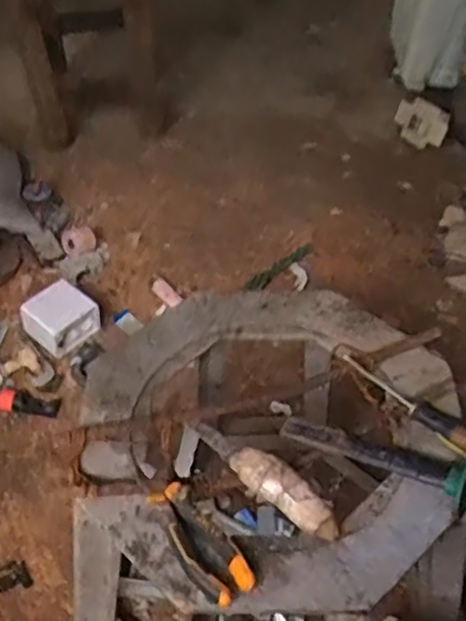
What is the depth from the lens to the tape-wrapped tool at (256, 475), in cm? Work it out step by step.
Edges: (192, 426), (338, 526)
Actual size parallel to the image plane ≈ 17.2 cm
Apparent size = √((338 - 192)² + (526 - 426)²) = 177 px
Focal length ≈ 700 px
Depth = focal length × actual size / apparent size = 700 × 17.2 / 177 = 68.0 cm
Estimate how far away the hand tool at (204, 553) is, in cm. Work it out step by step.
Edges: (152, 494), (231, 604)
Actual size parallel to the image plane ≈ 12.1 cm
Apparent size = √((231 - 152)² + (604 - 494)²) = 135 px
Depth = focal length × actual size / apparent size = 700 × 12.1 / 135 = 62.7 cm
